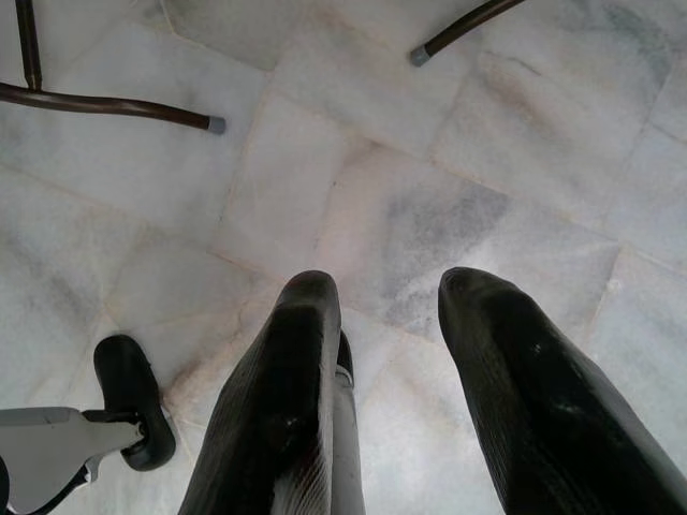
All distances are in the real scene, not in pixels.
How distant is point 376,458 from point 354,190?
0.397 m

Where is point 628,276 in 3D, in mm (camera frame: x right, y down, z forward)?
(433, 37, 649)

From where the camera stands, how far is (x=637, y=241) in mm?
654

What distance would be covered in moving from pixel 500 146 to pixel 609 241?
221 mm

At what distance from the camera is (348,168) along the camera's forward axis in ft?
2.157

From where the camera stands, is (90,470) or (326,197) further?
(326,197)

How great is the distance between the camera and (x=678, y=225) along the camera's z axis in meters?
0.657

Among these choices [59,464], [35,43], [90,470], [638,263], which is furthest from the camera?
[638,263]

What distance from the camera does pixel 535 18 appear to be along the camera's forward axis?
2.232 feet

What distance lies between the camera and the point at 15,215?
65.7 cm

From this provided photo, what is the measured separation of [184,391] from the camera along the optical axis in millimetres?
630

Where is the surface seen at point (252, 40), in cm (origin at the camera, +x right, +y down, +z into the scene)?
(-14.6, -33.6, 67.6)

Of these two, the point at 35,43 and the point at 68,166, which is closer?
the point at 35,43

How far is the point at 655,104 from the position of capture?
0.673 m

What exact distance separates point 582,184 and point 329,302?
2.276ft

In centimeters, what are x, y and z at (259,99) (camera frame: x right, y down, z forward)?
(-13.3, -23.9, 66.7)

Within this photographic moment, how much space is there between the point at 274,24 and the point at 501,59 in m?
0.365

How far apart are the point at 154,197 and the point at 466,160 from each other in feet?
1.588

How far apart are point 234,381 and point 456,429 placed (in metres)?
0.631

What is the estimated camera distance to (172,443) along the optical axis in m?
0.610

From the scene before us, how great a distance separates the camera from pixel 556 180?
2.163 feet

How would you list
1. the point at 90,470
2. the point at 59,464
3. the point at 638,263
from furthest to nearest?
the point at 638,263
the point at 90,470
the point at 59,464

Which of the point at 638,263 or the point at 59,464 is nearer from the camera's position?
the point at 59,464
